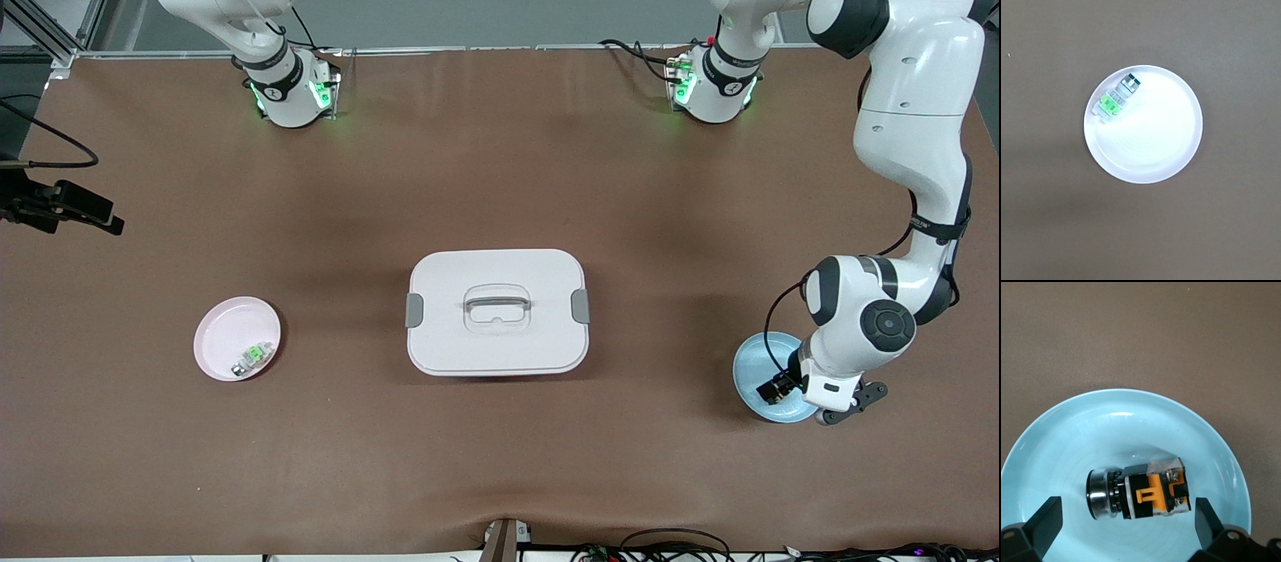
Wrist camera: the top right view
true width of the pink plate at (1158,145):
18.7 cm
the pink plate at (1158,145) observed depth:
59.5 cm
